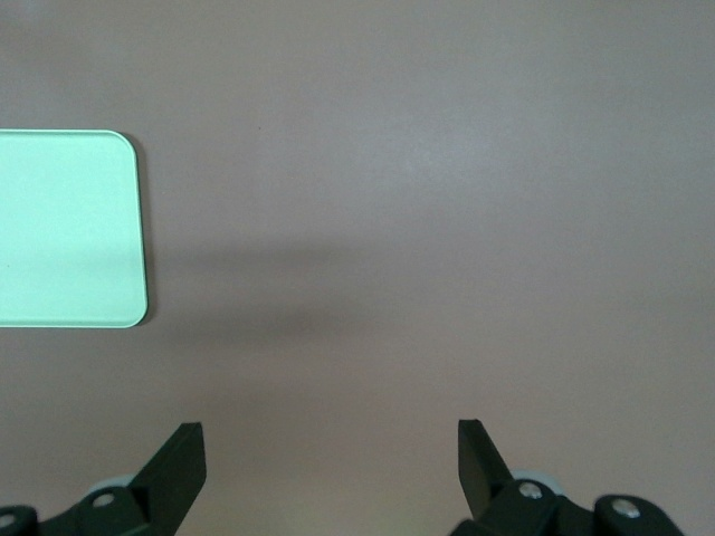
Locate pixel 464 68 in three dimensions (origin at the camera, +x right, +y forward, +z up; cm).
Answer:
(13.2, 54.5, 25.5)

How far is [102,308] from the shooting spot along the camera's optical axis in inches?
23.64

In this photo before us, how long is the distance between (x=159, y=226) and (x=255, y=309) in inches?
6.77

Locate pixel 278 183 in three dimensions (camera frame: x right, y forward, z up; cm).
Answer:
(-10.8, 57.2, 11.4)

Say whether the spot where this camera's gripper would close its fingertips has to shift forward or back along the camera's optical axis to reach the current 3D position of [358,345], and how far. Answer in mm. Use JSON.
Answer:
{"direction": "forward", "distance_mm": 447}

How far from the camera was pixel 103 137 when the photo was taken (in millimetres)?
561

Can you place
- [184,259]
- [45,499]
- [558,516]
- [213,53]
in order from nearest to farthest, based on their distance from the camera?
[558,516], [213,53], [184,259], [45,499]

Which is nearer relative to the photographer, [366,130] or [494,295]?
[366,130]

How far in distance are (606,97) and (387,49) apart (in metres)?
0.287

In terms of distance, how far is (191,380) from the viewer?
2.038 ft

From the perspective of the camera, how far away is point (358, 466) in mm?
643

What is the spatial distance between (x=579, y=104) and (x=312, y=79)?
0.344 metres

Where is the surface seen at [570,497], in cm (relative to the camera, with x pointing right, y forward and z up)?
(31.8, 64.9, -34.5)

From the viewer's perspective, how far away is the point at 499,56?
54.2cm

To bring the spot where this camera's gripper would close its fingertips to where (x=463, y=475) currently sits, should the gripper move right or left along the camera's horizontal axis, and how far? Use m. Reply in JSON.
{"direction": "right", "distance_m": 0.045}

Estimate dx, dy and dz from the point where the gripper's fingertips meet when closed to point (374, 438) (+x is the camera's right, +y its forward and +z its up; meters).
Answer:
(0.032, 0.471, -0.188)

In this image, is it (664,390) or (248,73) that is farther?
(664,390)

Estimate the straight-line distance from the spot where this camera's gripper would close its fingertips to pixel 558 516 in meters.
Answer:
0.087

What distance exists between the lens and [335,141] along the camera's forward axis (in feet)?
1.844

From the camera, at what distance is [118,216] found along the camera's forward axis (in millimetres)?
579

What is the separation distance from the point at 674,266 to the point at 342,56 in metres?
0.527

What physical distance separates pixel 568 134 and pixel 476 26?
18.1 cm

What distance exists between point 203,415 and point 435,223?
1.420ft

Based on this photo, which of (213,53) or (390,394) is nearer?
(213,53)

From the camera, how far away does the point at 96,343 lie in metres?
0.613

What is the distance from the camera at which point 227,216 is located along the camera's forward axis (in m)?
0.580

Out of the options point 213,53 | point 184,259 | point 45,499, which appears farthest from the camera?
point 45,499
